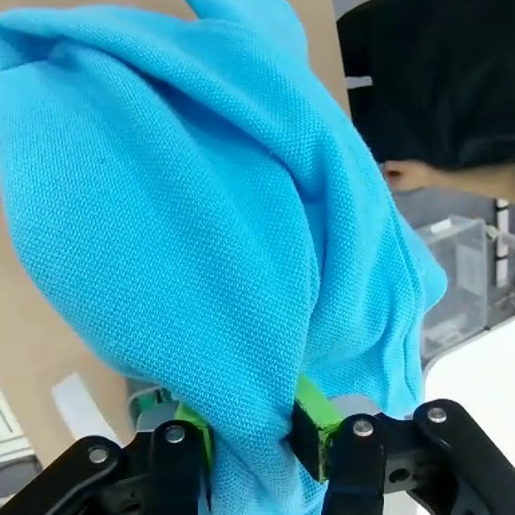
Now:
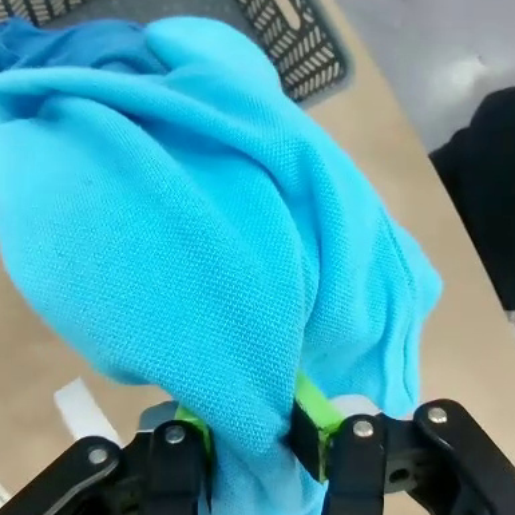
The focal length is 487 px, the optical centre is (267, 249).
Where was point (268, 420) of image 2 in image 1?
moved
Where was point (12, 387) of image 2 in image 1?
out of view
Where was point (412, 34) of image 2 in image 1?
out of view
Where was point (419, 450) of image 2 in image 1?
on the gripper
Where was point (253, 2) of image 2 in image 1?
out of view
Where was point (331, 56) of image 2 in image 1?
out of view
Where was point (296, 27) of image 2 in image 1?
out of view
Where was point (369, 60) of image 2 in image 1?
out of view
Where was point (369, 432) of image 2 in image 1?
on the gripper
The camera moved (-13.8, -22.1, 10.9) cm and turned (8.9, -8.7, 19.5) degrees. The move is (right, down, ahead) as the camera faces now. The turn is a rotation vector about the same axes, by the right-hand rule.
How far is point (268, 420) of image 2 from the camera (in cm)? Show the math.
In image 1: it moved, so can't triangulate
Depth ≈ 11.3 cm
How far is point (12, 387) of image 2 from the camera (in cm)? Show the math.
In image 1: out of view, so can't triangulate
Depth ≈ 42.2 cm
